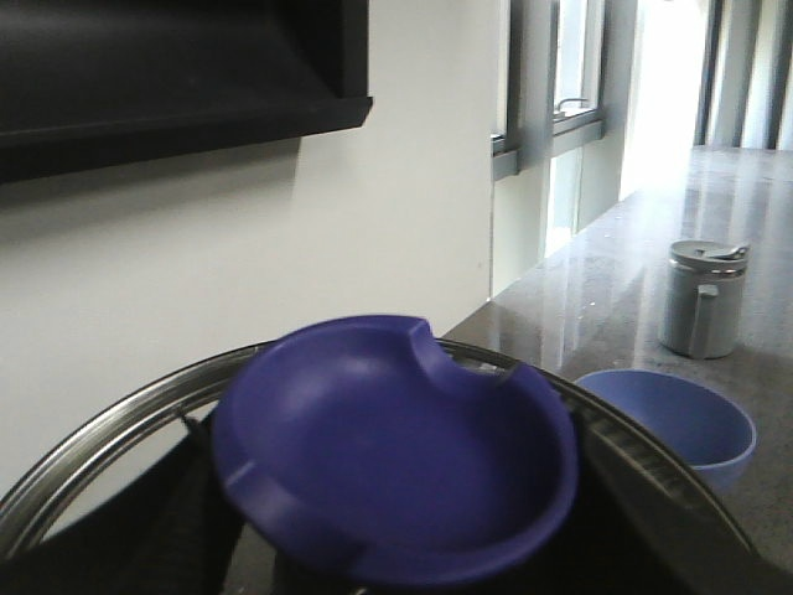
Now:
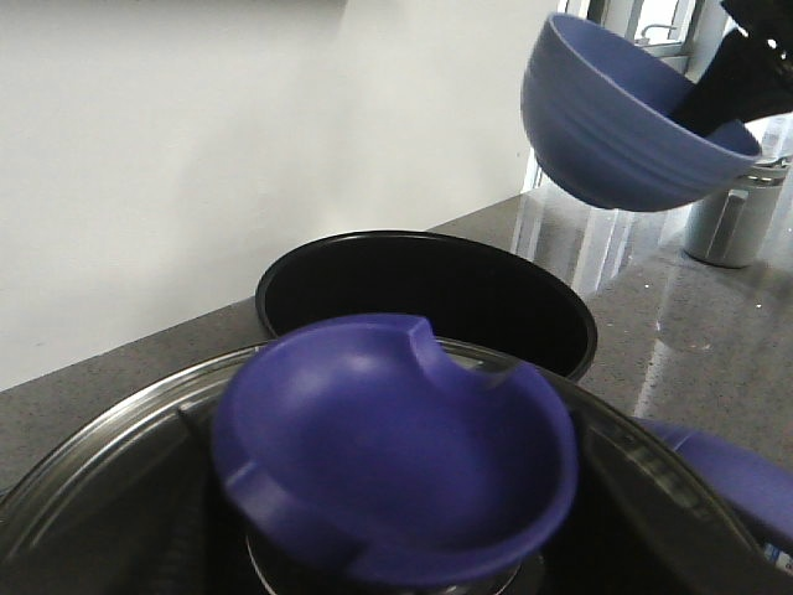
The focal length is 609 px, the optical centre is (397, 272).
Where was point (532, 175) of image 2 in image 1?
[495, 284]
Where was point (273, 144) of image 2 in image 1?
[239, 329]
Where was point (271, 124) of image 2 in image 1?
[236, 309]
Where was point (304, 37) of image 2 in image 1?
[261, 214]
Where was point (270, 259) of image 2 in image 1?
hidden
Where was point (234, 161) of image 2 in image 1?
hidden
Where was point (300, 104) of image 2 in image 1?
[264, 281]
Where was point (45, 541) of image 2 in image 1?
on the gripper
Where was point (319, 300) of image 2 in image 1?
hidden
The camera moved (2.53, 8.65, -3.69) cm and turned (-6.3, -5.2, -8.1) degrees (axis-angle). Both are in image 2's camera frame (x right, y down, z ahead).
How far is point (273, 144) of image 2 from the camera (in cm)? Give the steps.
Same point in image 1: (239, 329)
Lens distortion: small
With the camera's turn undone = (239, 329) rotated by (6.3, 5.2, 8.1) degrees = (295, 243)
Shift in y = 243 - 144 = 99 px
Pixels from centre = 243 - 272 = -29 px
Depth = (focal length · move down - pixels from centre · move ahead) / shift = (609 · 8.65 - (-29) · (-3.69)) / 99 = (5267.85 - 107.01) / 99 = 5160.84 / 99 = 52.1 cm
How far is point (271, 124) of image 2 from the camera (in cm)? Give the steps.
Same point in image 1: (236, 309)
Lens distortion: small
With the camera's turn undone = (236, 309) rotated by (6.3, 5.2, 8.1) degrees = (295, 223)
Shift in y = 223 - 124 = 99 px
Pixels from centre = 223 - 272 = -49 px
Depth = (focal length · move down - pixels from centre · move ahead) / shift = (609 · 8.65 - (-49) · (-3.69)) / 99 = (5267.85 - 180.81) / 99 = 5087.04 / 99 = 51.4 cm
